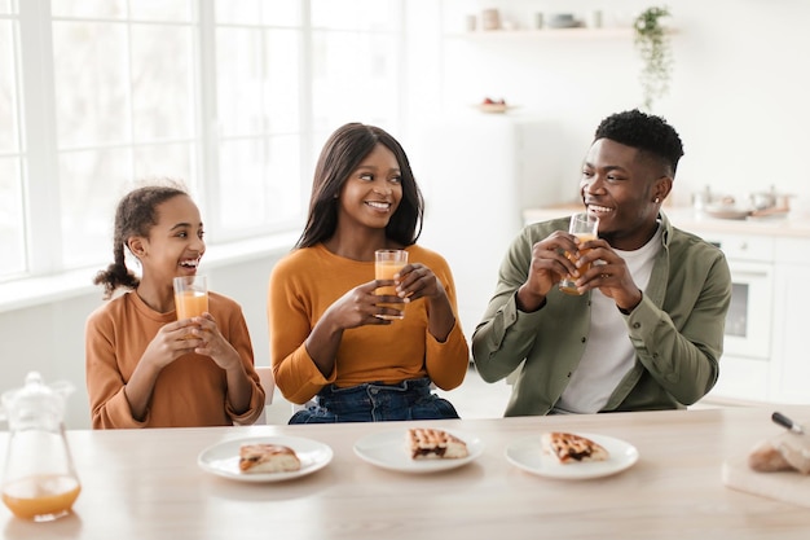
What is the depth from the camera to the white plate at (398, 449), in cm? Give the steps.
Edge pixels: (352, 449), (482, 451)
Actual size across the line of sight ≈ 22.6 cm
Size in pixels = √((482 - 352)² + (451 - 449)²) = 130 px
Focal length ≈ 1090 px
Depth = focal length · actual size / size in pixels = 1090 · 22.6 / 130 = 189.5 cm
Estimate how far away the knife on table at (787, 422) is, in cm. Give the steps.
Edge pixels: (771, 414), (804, 433)
Actual size across the line of sight ≈ 6.4 cm
Size in pixels = √((804 - 771)² + (433 - 414)²) = 38 px
Depth = focal length · actual size / size in pixels = 1090 · 6.4 / 38 = 183.6 cm
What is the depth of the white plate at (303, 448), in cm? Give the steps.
Edge pixels: (198, 464), (333, 453)
Actual size across the line of sight ≈ 23.1 cm
Size in pixels = √((333 - 198)² + (464 - 453)²) = 135 px
Depth = focal length · actual size / size in pixels = 1090 · 23.1 / 135 = 186.5 cm
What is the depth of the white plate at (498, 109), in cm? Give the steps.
Edge pixels: (475, 106), (516, 108)
Actual size across the line of sight ≈ 21.6 cm
Size in pixels = √((516 - 475)² + (108 - 106)²) = 41 px
Depth = focal length · actual size / size in pixels = 1090 · 21.6 / 41 = 574.2 cm
